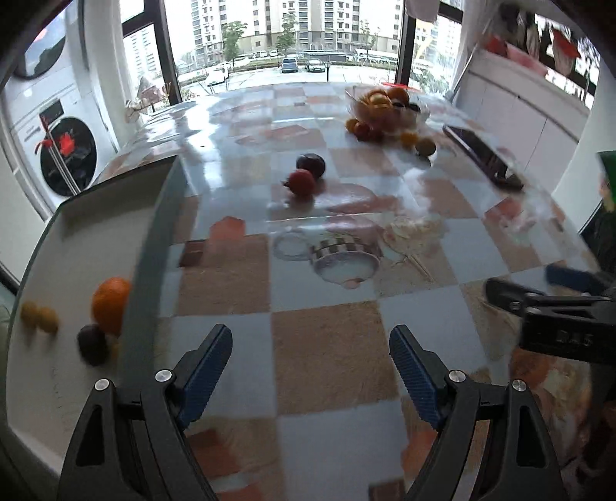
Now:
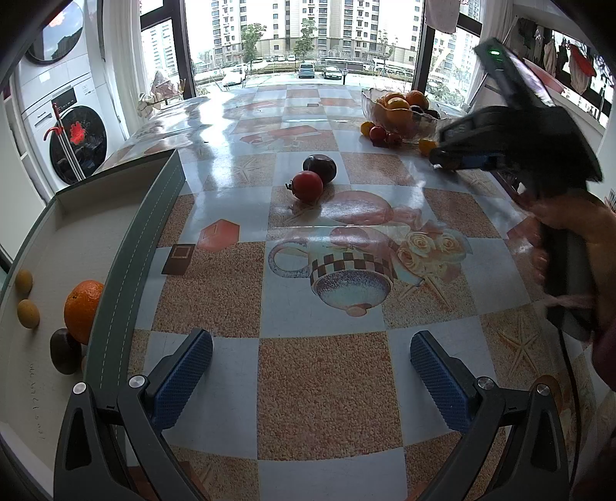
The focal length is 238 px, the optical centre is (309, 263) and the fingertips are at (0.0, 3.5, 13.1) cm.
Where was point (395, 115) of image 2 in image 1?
[377, 111]
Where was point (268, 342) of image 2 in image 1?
[278, 315]
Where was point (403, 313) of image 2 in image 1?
[390, 284]
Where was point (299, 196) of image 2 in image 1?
[294, 192]
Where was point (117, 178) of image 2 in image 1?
[121, 186]
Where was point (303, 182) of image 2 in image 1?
[297, 179]
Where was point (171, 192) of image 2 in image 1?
[177, 195]
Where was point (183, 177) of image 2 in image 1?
[186, 181]
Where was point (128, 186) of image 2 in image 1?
[130, 193]
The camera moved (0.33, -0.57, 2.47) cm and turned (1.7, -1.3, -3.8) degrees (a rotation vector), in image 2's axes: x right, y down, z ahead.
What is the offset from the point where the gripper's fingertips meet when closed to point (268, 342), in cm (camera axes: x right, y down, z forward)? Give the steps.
Match in image 1: (278, 315)
Lens distortion: too large to triangulate
Estimated depth ≈ 11.2 cm
Right of the camera ≈ -2.1 cm
Down from the camera ≈ 3.9 cm
From the fingertips = (right, down, depth) - fingertips = (-2.1, 3.9, 11.2) - (0.0, 3.5, 13.1) = (-2.1, 0.4, -1.9) cm
Between the fingers? maybe
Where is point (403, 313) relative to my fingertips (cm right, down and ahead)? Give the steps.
Match in image 1: (390, 284)
Lens distortion: too large to triangulate
Estimated depth ≈ 12.2 cm
Right of the camera ≈ 5.2 cm
Down from the camera ≈ 2.7 cm
From the fingertips = (right, down, depth) - fingertips = (5.2, 2.7, 12.2) - (0.0, 3.5, 13.1) = (5.2, -0.8, -0.9) cm
Between the fingers? no
